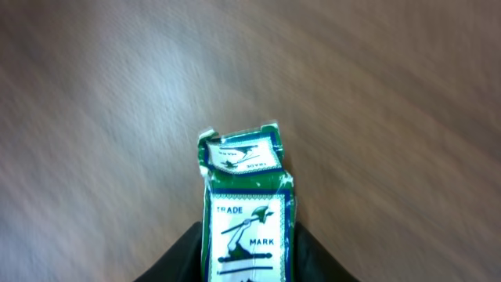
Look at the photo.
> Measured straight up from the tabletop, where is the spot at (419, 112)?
0.0 centimetres
